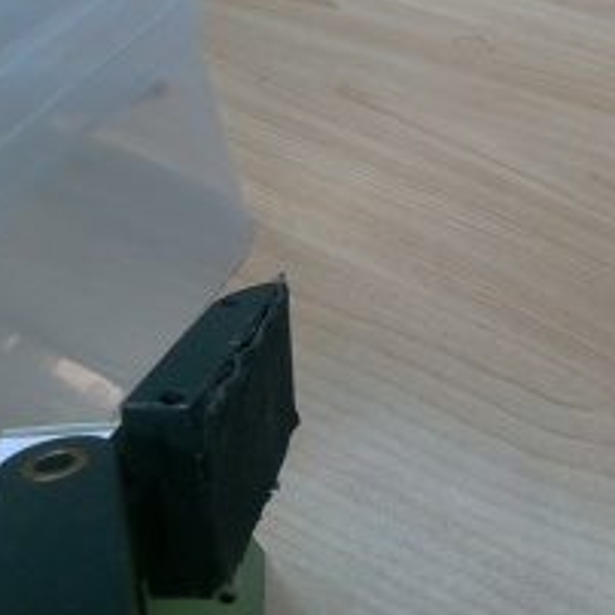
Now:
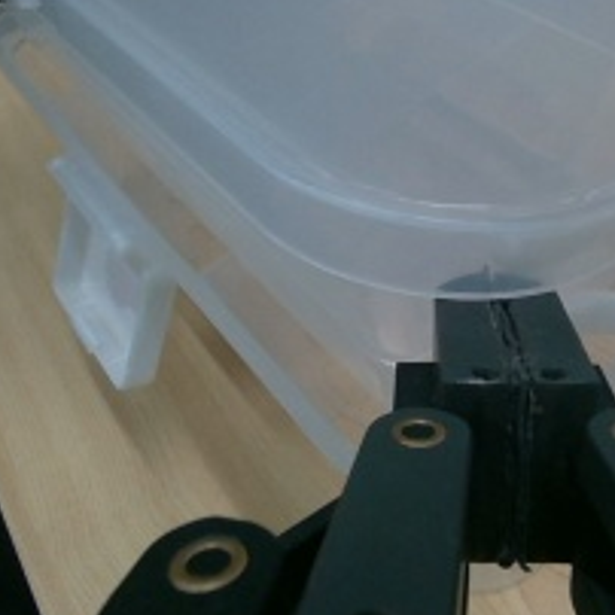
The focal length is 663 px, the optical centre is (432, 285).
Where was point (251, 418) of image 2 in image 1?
out of view
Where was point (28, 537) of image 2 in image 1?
out of view
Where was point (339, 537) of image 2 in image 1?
on the gripper
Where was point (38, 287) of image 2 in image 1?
out of view
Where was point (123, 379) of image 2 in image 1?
out of view
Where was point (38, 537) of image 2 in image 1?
out of view
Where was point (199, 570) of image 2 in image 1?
on the gripper
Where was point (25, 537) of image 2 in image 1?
out of view
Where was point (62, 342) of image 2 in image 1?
out of view
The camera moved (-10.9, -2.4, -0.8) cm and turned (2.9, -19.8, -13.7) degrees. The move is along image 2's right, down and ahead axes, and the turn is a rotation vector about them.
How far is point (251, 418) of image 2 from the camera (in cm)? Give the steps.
Match in image 1: out of view, so can't triangulate
Depth ≈ 26.5 cm
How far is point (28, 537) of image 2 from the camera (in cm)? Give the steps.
Match in image 1: out of view, so can't triangulate
Depth ≈ 24.5 cm
